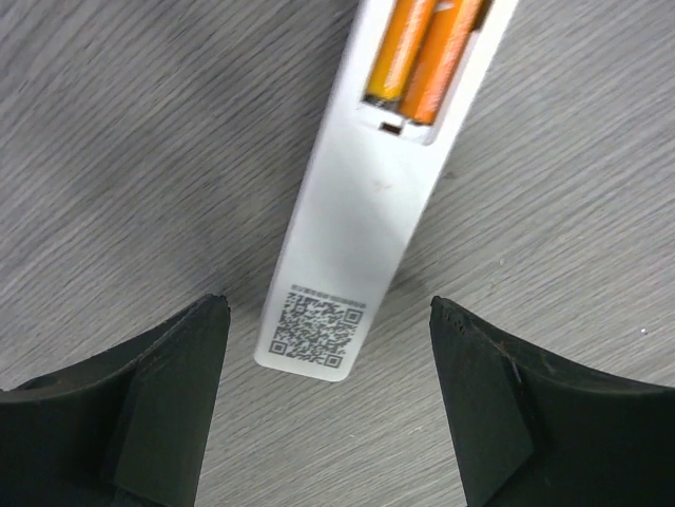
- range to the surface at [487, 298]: 6 inches.
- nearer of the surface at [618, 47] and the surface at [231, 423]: The surface at [618, 47].
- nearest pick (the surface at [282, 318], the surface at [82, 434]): The surface at [82, 434].
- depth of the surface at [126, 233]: 6 inches.
